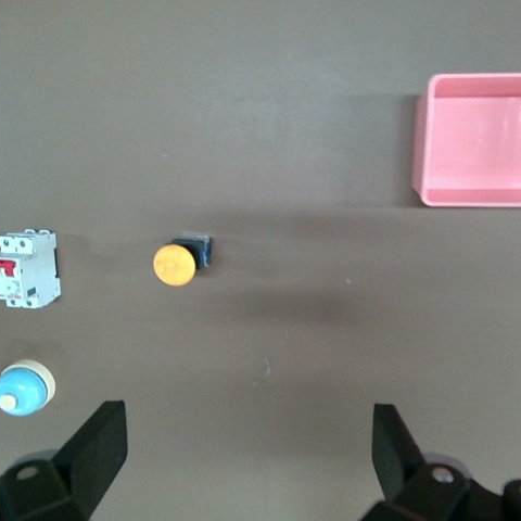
Q: Of the two upright gridlines in a rule-of-thirds overlay, which one, right or left, is closer to the yellow button at pixel (178, 263)?
Options: left | right
A: left
Q: Should someone push the yellow button at pixel (178, 263) rightward, as the camera sees it, to bring it within the gripper's reach?
Options: no | yes
A: yes
Q: To drag the pink bin at pixel (508, 151) toward the middle of the image, which side of it do you hold, right or left?
Options: left | right
A: left
